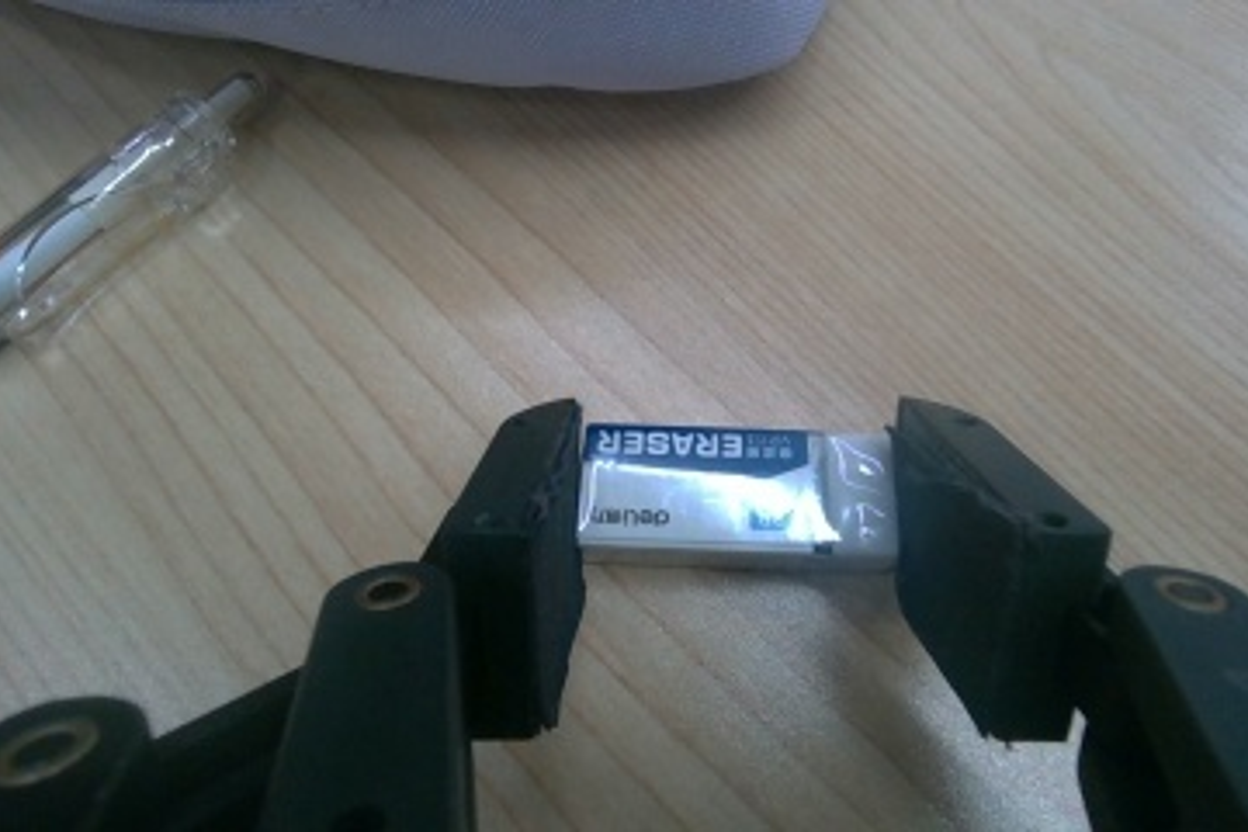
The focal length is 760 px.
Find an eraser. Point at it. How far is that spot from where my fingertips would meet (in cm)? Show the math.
Where the fingertips would meet: at (730, 459), depth ~ 11.2 cm
Eraser: at (736, 497), depth ~ 8.6 cm
Ahead = object depth - fingertip depth = 8.6 - 11.2 = -2.6 cm
Right of the fingertips ~ -0.1 cm
Down from the fingertips ~ 0.3 cm
Distance = sqrt(ahead**2 + right**2 + down**2) = sqrt((-2.6)**2 + (-0.1)**2 + 0.3**2) = 2.6 cm
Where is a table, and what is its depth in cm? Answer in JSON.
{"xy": [1152, 223], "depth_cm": 13.3}
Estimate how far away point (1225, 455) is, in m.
0.116
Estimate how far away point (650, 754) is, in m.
0.099
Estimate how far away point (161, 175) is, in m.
0.130
